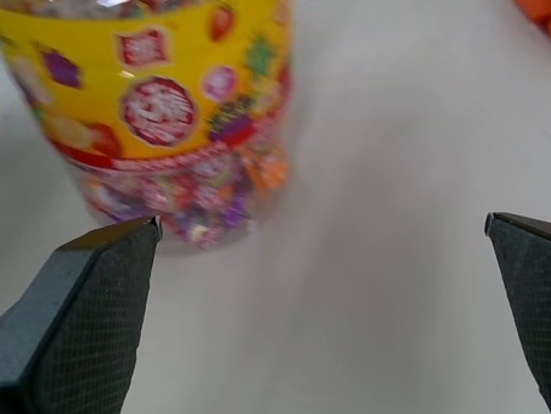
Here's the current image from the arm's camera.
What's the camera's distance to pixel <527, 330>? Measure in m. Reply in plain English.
Pixel <527, 330> sits 0.085 m from the camera.
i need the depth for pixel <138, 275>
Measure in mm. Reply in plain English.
Seen from the camera, pixel <138, 275> lies at a depth of 91 mm.
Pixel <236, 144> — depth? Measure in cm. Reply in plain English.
Pixel <236, 144> lies at roughly 22.3 cm from the camera.
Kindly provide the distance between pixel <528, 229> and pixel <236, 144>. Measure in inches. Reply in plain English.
A string stretched from pixel <528, 229> to pixel <236, 144> would measure 6.1 in.
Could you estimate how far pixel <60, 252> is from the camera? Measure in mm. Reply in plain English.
The distance between the lens and pixel <60, 252> is 77 mm.
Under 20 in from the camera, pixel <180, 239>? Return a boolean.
True
